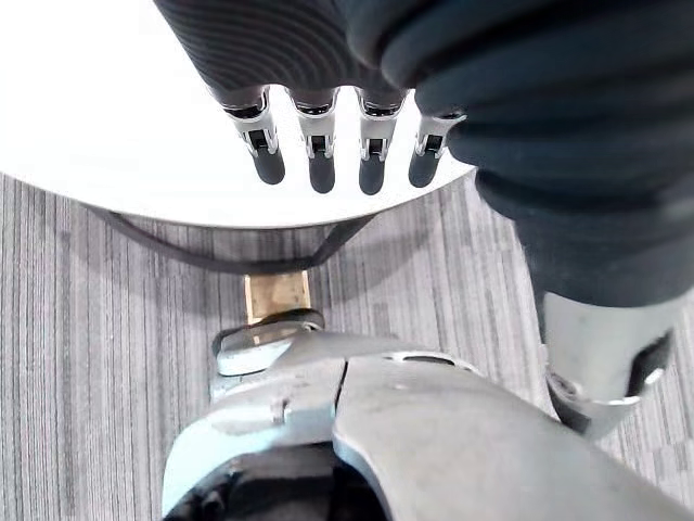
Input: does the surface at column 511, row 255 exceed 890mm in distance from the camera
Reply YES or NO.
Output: NO
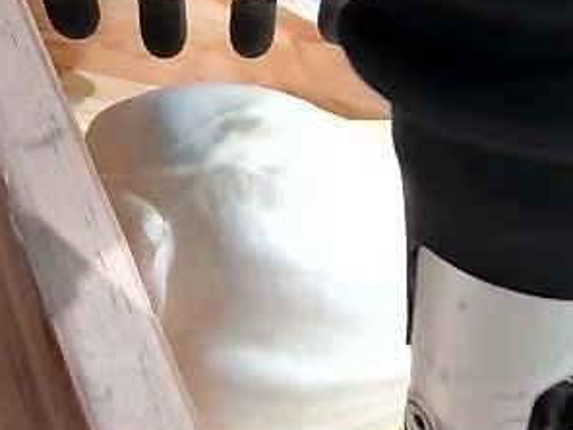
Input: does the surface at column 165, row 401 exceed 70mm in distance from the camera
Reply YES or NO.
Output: YES
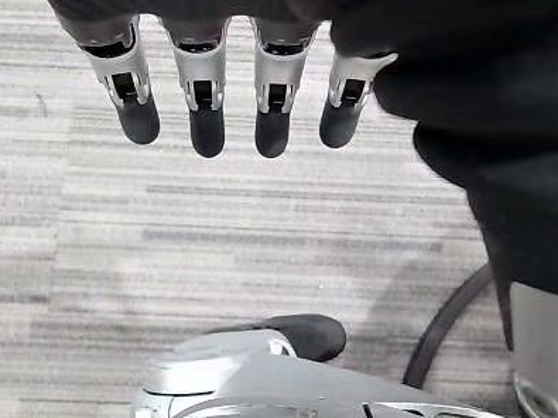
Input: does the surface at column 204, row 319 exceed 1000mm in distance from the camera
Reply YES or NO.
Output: NO
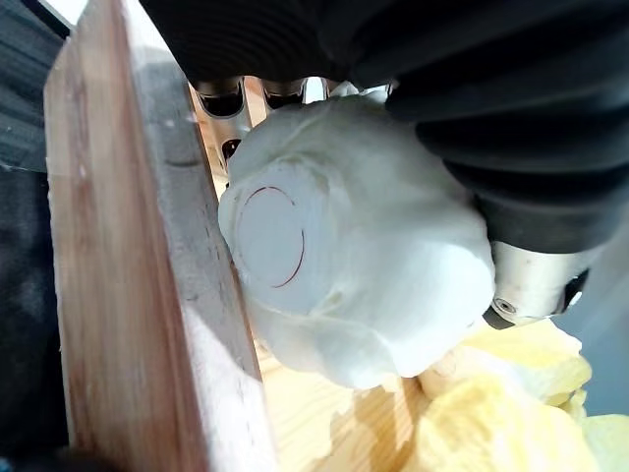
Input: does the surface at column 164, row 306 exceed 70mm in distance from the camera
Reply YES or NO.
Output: YES
